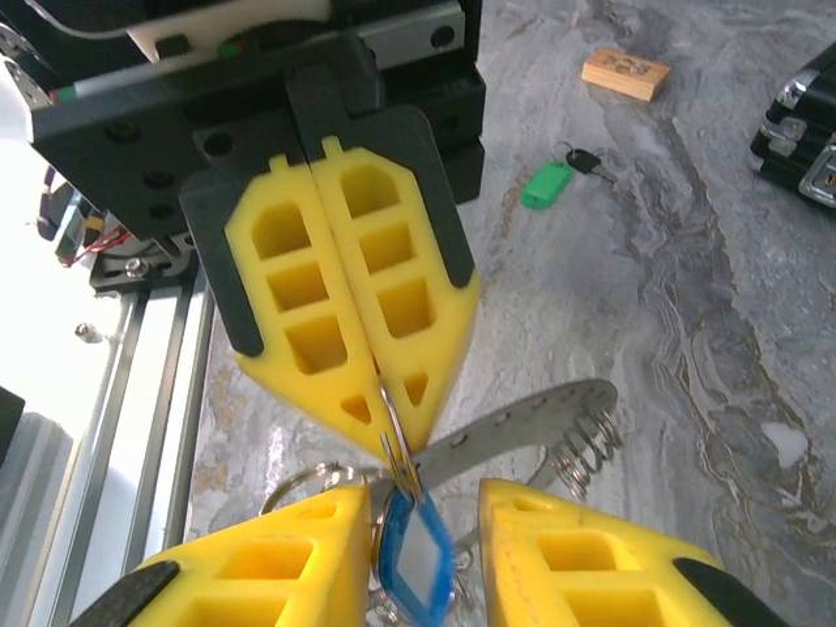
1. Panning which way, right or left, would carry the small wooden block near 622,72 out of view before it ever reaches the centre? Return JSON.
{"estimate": "left"}
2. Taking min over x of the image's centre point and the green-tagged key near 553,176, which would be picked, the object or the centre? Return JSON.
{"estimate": "the centre"}
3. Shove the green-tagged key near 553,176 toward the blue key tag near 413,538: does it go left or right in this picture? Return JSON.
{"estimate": "left"}
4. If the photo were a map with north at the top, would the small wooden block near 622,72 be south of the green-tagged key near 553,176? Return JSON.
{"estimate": "no"}
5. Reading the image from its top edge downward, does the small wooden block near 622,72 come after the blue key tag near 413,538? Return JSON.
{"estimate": "no"}
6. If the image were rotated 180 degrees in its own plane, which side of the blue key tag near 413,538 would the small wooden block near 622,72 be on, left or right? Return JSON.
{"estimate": "left"}
